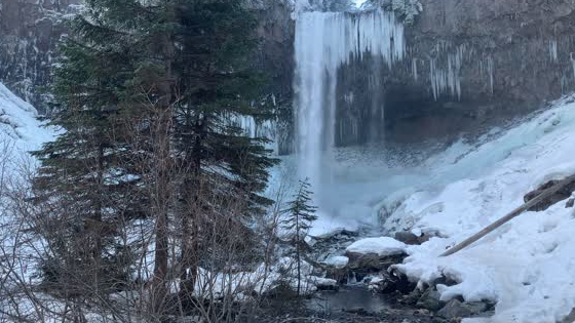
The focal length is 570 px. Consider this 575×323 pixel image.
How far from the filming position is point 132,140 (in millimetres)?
8613

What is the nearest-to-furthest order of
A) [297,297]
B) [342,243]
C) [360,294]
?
[297,297] < [360,294] < [342,243]

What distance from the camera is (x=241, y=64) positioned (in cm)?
1269

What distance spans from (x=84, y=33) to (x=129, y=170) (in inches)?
166

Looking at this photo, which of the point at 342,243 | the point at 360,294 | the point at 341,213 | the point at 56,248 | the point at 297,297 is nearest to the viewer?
the point at 56,248

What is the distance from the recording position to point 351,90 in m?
30.4

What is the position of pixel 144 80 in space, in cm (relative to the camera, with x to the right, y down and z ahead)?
(-279, -158, 1105)

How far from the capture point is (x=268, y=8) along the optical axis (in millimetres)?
28918

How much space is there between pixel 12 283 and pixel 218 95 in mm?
5847

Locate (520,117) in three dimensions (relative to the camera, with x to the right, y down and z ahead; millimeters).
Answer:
(10374, -1971, 25561)

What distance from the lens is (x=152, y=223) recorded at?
7.57 meters

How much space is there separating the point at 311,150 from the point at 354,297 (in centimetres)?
1573

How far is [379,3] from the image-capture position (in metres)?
30.0

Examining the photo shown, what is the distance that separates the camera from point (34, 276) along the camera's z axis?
7.83 meters

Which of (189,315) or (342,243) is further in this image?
(342,243)

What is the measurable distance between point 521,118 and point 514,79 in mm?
2091

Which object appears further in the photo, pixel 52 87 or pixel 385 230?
pixel 385 230

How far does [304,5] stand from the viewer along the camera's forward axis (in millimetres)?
35776

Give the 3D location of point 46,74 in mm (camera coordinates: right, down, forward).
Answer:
(-12403, -4495, 29223)

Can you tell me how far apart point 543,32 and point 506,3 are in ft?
7.07

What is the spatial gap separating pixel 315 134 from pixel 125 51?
1923cm

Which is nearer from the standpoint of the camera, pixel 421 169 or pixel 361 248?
pixel 361 248

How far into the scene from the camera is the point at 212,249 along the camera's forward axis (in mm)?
7496
